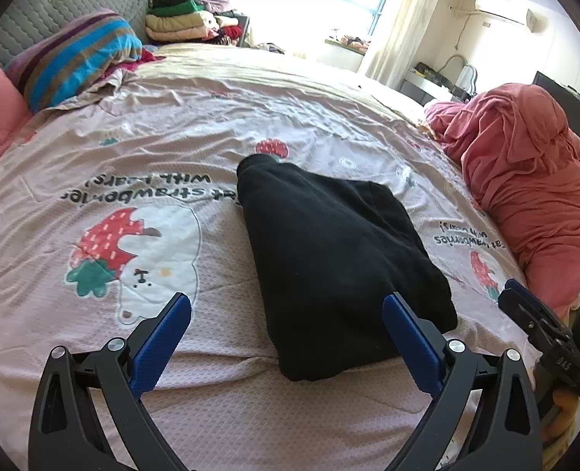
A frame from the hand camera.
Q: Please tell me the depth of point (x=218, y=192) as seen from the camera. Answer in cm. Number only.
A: 29.3
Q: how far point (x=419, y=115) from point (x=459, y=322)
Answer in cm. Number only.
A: 124.6
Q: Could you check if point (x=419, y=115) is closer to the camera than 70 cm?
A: No
